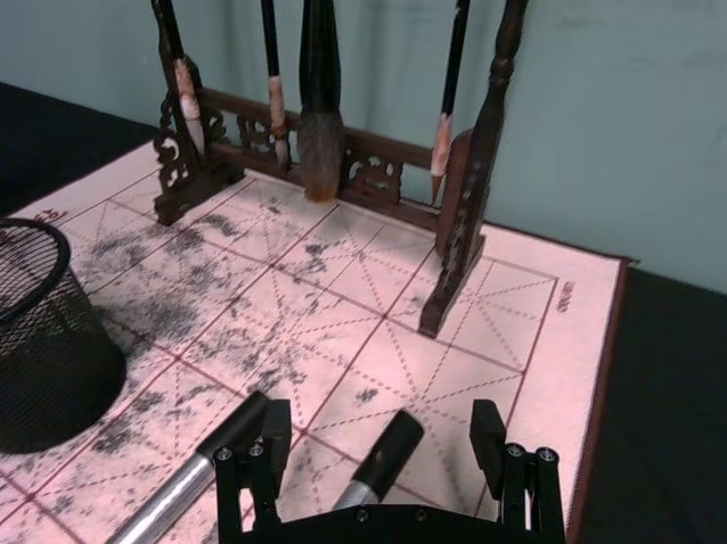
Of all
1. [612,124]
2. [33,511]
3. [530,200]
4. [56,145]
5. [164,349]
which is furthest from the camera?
[56,145]

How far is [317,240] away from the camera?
0.370m

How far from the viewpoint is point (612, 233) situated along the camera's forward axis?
0.357 m

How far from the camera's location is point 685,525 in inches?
8.30

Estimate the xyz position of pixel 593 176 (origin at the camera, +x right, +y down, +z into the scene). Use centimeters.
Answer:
(17.4, -7.2, 33.9)

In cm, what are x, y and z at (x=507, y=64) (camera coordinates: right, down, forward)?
(7.1, -10.2, 22.0)

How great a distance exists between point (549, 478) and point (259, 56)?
418 millimetres

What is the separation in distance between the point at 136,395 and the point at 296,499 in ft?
0.380

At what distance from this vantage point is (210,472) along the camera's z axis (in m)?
0.220

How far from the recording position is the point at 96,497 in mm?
220

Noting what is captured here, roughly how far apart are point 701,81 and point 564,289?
0.154m

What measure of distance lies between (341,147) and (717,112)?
239 millimetres

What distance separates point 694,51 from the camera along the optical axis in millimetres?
271

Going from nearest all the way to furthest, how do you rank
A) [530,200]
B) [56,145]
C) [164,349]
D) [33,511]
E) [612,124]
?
[33,511] → [164,349] → [612,124] → [530,200] → [56,145]

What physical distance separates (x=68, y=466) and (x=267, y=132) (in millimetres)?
244

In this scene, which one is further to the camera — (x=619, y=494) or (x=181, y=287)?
(x=181, y=287)

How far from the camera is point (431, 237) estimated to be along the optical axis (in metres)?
0.377

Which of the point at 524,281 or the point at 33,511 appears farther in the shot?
the point at 524,281

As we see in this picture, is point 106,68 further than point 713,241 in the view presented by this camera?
Yes

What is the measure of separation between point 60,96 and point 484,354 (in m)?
0.636

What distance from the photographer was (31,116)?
0.547m

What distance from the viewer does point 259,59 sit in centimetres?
41.8

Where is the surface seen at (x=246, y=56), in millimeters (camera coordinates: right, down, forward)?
(-111, -205, 423)
